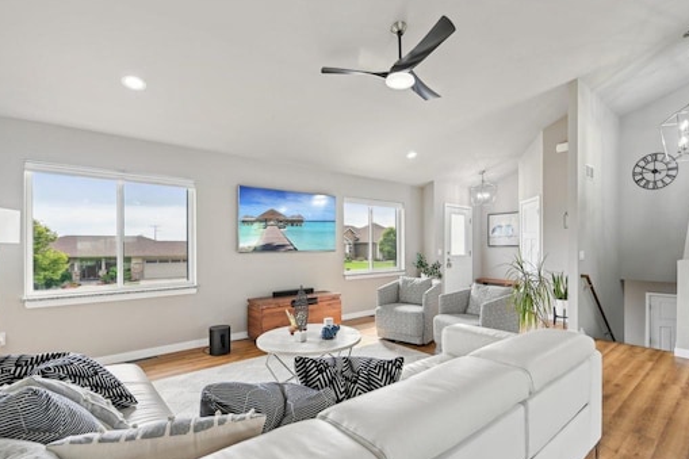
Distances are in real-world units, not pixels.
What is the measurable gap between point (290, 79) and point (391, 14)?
3.62 ft

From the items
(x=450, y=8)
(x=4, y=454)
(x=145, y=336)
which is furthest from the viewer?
(x=145, y=336)

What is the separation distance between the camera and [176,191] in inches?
180

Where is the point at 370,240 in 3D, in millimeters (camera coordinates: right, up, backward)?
(469, -190, -6391)

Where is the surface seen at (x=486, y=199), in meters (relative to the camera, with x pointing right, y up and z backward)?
(2.69, 0.56, -6.78)

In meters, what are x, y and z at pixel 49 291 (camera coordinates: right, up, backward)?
(-2.82, -0.61, -3.82)

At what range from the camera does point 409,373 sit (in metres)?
2.20

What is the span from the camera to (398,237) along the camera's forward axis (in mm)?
6769

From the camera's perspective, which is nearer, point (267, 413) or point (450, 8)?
point (267, 413)

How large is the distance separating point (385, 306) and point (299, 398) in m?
3.63

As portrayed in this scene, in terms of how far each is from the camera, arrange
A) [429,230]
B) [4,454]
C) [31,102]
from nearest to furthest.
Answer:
[4,454], [31,102], [429,230]

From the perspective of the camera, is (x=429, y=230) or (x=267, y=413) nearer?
(x=267, y=413)

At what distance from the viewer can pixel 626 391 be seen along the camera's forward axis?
110 inches

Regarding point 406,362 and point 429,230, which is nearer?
point 406,362

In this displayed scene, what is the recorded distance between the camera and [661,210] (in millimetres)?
5116

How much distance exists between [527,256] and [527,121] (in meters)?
2.37

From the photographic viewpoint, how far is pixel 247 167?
5015 millimetres

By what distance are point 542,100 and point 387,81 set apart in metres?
2.76

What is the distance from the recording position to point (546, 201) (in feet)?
17.2

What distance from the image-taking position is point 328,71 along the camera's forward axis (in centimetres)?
263

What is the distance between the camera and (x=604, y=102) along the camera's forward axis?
16.0 ft

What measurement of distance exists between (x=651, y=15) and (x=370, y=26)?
9.01ft

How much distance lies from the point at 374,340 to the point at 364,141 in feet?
8.43
